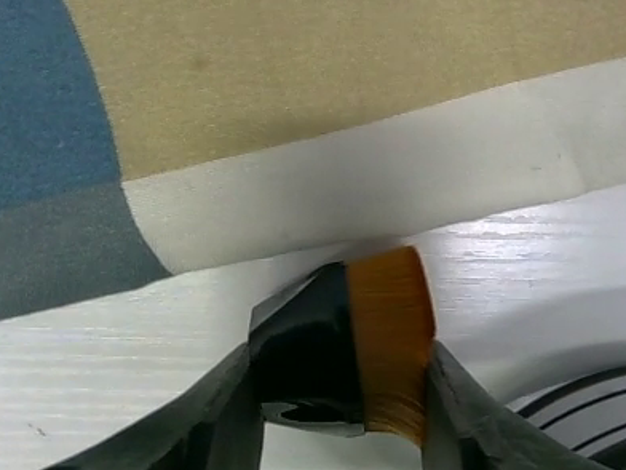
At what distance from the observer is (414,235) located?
0.137 m

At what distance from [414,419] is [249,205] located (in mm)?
55

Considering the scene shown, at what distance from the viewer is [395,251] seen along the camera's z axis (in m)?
0.134

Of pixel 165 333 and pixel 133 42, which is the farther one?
pixel 165 333

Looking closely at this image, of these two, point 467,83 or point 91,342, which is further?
point 91,342

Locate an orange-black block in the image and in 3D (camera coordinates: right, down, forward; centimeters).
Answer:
(380, 347), at (1.4, 2.3, 12.5)

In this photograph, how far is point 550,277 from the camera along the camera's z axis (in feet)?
0.461

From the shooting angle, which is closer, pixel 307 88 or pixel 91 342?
pixel 307 88

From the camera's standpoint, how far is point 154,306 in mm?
146

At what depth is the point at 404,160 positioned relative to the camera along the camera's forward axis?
123 millimetres

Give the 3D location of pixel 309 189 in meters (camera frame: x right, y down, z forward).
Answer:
(-0.001, -0.009, 0.126)

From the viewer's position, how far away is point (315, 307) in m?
0.128

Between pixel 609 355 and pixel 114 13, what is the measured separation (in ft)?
0.433

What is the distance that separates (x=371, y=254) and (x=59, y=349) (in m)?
0.076

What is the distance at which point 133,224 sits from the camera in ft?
0.425

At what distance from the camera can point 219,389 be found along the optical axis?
4.25 inches

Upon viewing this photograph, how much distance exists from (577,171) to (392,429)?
0.065m

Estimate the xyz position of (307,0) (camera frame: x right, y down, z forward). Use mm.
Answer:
(-1, -40, 110)
